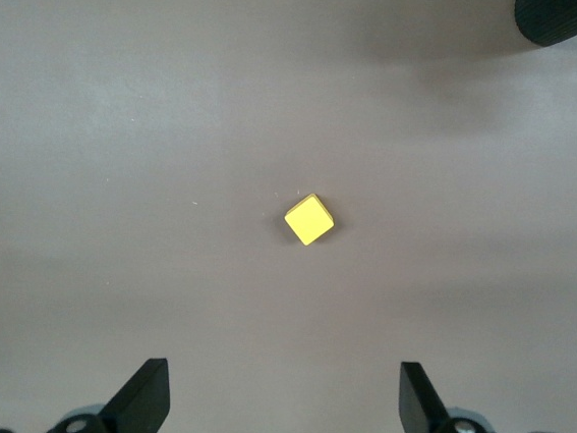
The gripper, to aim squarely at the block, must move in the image up.
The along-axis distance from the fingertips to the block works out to 37.1 cm.
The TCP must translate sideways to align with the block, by 0.6 cm right.
